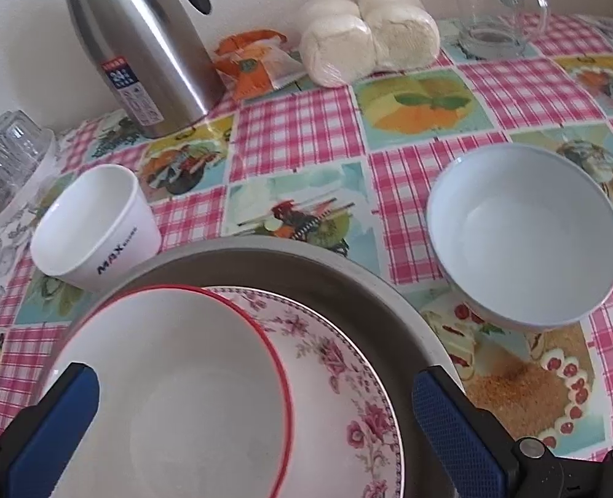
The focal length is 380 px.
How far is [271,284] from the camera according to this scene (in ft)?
0.612

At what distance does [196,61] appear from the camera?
38.4 cm

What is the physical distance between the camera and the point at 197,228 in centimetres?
30.6

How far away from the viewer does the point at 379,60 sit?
34.9 cm

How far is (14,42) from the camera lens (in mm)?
417

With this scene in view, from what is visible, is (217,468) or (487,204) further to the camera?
(487,204)

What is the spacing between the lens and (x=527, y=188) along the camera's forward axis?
0.200 metres

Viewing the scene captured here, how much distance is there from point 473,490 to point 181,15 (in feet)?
1.500

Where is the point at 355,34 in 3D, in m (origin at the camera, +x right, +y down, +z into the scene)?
(0.054, -0.206, 0.323)

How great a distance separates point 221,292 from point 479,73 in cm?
33.8

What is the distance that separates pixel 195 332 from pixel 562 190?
0.215 m

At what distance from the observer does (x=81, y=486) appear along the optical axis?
12.1 cm

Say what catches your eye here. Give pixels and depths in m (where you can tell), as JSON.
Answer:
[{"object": "plain white bowl", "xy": [525, 233], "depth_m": 0.196}, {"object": "white cup", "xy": [98, 230]}, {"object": "floral plate", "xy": [363, 425], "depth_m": 0.149}, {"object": "red-rimmed bowl", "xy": [172, 431], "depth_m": 0.160}, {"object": "steel basin", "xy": [369, 288], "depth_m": 0.166}, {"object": "steel thermos jug", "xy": [135, 36], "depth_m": 0.321}]

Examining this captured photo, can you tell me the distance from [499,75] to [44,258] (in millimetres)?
459

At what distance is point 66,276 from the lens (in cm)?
23.4

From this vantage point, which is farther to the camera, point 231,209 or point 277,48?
point 277,48

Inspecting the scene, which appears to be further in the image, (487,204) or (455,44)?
(455,44)

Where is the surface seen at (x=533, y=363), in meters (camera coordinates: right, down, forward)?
(0.130, 0.062, 0.178)
